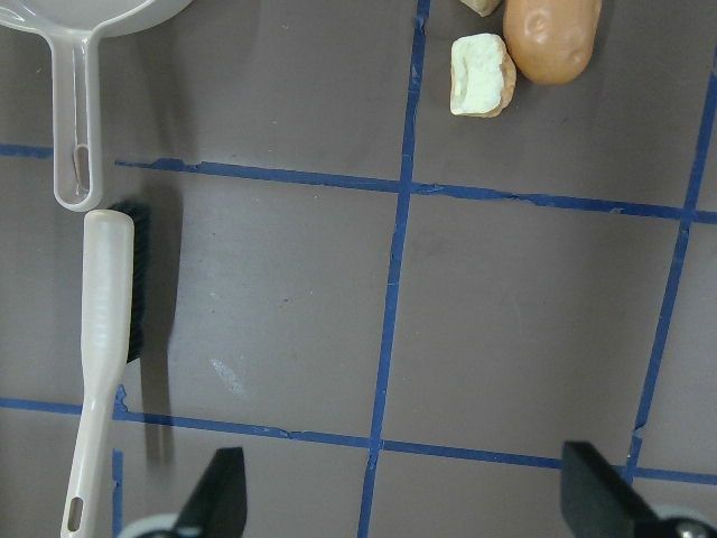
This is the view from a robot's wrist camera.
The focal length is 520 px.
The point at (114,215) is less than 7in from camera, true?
no
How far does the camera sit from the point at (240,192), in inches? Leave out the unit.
17.6
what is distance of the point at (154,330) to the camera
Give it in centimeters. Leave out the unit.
47.4
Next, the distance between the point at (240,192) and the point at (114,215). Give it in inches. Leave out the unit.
3.9
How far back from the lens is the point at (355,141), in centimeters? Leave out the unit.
43.4
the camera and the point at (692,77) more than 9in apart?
yes
